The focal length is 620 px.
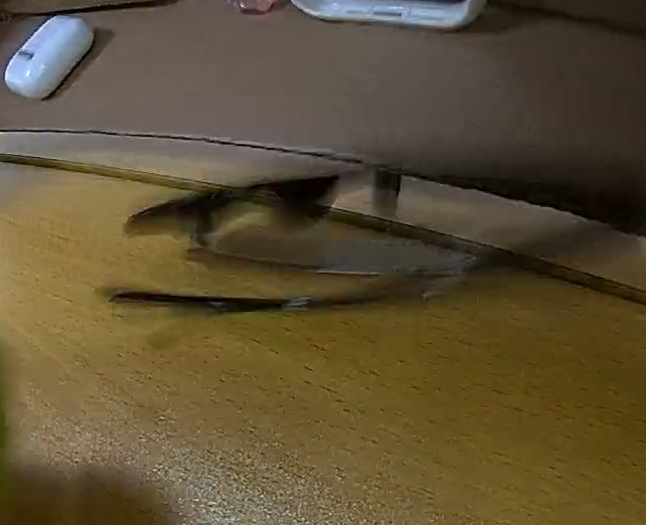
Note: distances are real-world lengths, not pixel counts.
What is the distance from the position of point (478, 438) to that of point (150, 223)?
0.489 feet

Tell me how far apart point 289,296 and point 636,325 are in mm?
97

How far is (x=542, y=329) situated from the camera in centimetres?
15.0

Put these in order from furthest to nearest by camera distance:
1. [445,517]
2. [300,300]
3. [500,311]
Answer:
1. [300,300]
2. [500,311]
3. [445,517]

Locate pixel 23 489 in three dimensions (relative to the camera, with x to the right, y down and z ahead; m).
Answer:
(-0.088, 0.056, 0.152)

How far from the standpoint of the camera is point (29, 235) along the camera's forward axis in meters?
0.253

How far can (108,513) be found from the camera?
139 millimetres

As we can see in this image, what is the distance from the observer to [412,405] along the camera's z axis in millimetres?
142

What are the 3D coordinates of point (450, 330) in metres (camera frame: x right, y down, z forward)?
(0.033, 0.017, 0.157)

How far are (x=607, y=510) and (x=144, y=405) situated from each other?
0.121 meters

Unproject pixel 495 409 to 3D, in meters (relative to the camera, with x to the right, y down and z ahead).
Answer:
(0.039, 0.034, 0.135)

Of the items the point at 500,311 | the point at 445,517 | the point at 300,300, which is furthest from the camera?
the point at 300,300

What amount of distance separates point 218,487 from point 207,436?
0.051 ft

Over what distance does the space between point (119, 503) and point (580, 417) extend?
0.374ft

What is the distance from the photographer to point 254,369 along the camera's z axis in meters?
0.162

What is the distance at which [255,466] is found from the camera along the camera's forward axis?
0.139m

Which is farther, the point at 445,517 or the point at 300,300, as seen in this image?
the point at 300,300

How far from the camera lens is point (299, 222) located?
199mm

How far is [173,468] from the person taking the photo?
0.144 meters

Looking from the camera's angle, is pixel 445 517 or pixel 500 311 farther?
pixel 500 311

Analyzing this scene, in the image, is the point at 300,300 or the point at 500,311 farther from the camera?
the point at 300,300

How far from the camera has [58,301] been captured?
0.692 ft

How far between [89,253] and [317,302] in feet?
0.343
